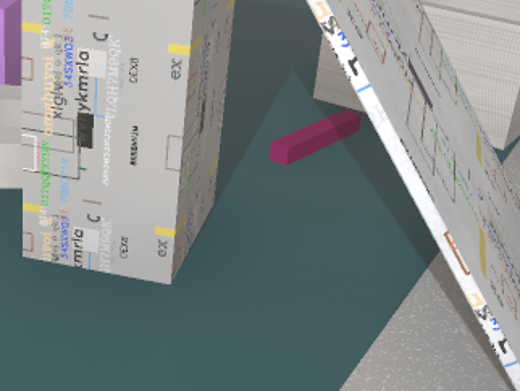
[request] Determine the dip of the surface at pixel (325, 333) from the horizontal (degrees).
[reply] Approximately 0°.
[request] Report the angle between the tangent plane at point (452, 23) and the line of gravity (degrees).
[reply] Approximately 0°.
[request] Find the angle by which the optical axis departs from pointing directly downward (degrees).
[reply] Approximately 66°.
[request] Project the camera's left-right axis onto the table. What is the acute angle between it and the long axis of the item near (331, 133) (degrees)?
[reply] Approximately 55°.
